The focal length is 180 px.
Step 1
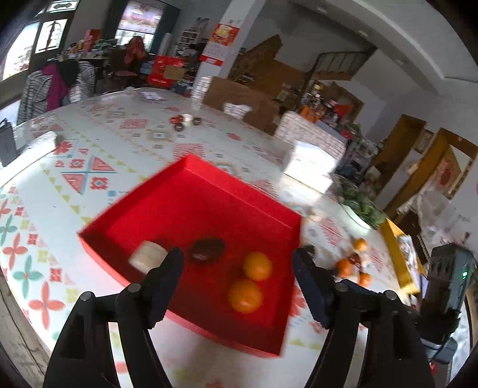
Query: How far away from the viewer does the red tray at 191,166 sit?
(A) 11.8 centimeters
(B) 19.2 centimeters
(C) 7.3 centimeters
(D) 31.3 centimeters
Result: D
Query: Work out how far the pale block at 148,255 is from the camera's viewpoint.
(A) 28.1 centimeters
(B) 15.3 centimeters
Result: B
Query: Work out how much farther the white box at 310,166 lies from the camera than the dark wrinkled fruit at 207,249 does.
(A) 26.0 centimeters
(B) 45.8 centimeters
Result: A
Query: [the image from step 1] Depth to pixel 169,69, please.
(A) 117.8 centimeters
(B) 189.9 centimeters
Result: B
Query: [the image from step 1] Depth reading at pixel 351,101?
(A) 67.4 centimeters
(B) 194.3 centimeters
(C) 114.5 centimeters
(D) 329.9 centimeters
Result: D
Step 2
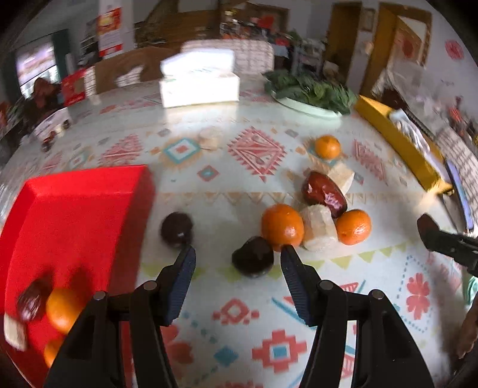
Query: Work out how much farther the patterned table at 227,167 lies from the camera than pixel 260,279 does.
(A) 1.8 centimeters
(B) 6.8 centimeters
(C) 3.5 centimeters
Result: B
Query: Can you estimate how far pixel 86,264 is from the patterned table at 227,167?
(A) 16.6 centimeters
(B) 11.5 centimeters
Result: A
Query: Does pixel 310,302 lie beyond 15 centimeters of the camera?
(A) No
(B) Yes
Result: A
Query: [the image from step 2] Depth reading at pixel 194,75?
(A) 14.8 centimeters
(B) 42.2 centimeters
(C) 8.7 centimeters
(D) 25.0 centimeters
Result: D
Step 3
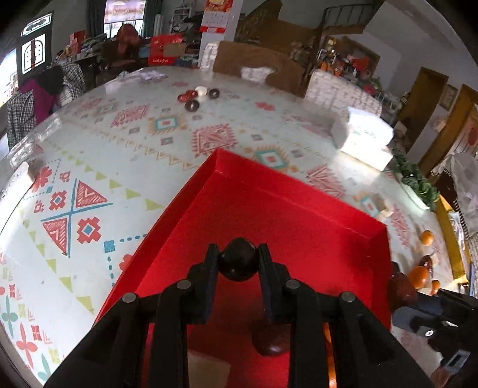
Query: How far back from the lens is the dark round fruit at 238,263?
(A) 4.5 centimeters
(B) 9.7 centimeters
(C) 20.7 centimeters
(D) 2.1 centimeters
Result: B
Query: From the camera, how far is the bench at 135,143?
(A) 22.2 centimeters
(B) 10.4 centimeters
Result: A
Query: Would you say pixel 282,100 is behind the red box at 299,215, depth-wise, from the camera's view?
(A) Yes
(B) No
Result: A
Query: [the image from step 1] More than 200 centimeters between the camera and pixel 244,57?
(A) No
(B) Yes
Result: B
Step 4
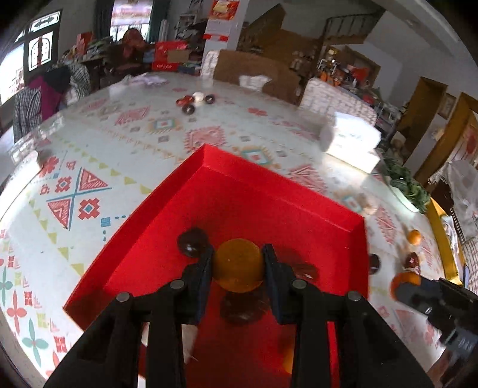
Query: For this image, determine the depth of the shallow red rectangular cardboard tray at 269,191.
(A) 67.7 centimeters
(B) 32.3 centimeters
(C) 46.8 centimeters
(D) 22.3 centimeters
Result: D
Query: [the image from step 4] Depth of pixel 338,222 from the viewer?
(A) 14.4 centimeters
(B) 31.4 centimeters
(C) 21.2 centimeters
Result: C
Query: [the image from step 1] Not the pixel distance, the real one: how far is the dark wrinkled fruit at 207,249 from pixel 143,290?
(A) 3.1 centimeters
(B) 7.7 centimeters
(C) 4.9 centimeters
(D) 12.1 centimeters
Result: D
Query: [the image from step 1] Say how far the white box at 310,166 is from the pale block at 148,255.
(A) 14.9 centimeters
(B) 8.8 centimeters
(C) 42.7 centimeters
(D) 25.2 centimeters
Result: C
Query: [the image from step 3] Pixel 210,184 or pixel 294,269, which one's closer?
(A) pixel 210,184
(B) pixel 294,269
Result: B
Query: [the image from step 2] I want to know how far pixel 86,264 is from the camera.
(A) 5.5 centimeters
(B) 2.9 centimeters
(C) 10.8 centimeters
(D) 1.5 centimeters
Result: C
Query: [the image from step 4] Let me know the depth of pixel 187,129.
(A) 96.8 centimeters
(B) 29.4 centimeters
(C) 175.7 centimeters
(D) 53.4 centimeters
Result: B
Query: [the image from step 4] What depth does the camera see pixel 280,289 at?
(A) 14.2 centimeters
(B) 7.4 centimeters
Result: B
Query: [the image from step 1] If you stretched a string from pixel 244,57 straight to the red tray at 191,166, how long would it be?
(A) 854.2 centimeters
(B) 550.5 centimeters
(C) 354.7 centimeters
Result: C
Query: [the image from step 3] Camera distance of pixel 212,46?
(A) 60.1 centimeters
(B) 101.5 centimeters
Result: A
